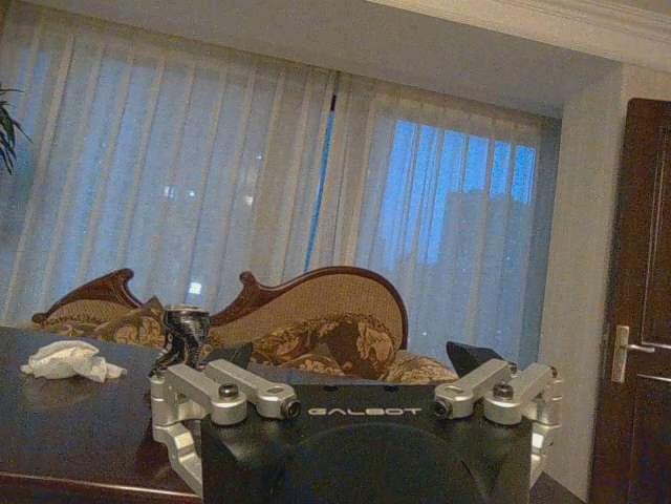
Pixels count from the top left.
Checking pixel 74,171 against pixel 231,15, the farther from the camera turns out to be pixel 74,171.
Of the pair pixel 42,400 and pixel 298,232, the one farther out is pixel 298,232.
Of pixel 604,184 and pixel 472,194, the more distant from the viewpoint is pixel 472,194.
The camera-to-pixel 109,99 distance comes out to 2.58 m.
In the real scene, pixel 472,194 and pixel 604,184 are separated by 0.95 m, point to point.
